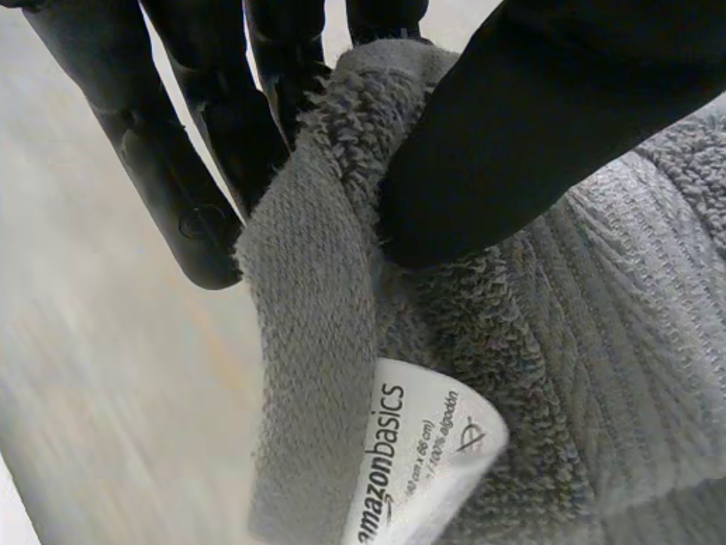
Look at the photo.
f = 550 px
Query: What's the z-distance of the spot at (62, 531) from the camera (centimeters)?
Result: 49.2
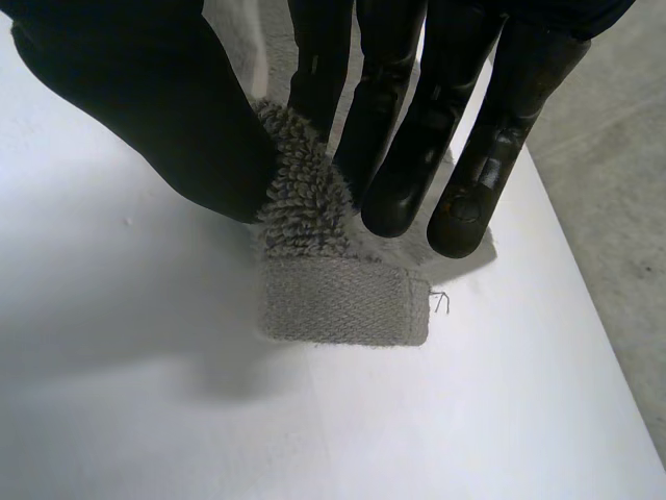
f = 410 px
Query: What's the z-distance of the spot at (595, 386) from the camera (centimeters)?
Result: 46.4
